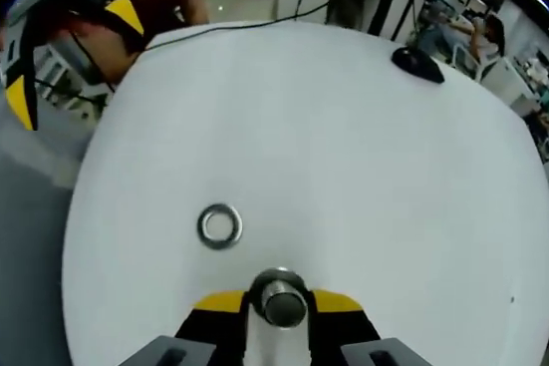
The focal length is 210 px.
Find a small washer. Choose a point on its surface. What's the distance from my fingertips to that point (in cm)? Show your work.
Where the fingertips would meet: at (277, 296), depth ≈ 12.5 cm
Small washer: at (218, 208), depth ≈ 16.3 cm
Forward = object depth − fingertip depth = 16.3 − 12.5 = 3.8 cm
Right of the fingertips ≈ -4.6 cm
Down from the fingertips ≈ -5.4 cm
Straight-line distance = √(forward² + right² + down²) = √(3.8² + (-4.6)² + (-5.4)²) = 8.0 cm
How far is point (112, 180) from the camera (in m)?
0.17
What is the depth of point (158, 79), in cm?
21.9
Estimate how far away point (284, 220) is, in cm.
16.1
